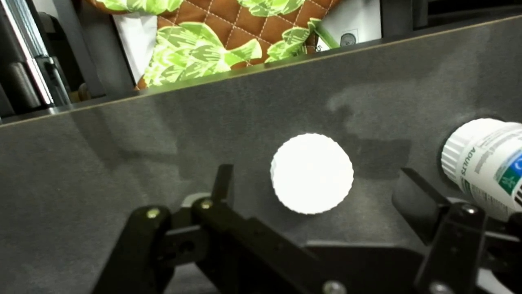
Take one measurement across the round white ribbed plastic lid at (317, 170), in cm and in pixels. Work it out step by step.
Real size ≈ 5.3 cm
Opposite edges: (273, 186), (350, 160)
Size in pixels = sqrt((350 - 273)^2 + (186 - 160)^2) = 81 px
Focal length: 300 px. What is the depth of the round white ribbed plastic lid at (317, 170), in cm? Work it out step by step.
Depth = focal length * real size / size in pixels = 300 * 5.3 / 81 = 19.6 cm
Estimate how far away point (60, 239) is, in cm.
21.3
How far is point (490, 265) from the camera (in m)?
0.116
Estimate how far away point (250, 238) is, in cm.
8.9
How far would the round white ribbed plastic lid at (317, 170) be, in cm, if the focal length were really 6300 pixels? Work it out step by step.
Depth = focal length * real size / size in pixels = 6300 * 5.3 / 81 = 412.2 cm
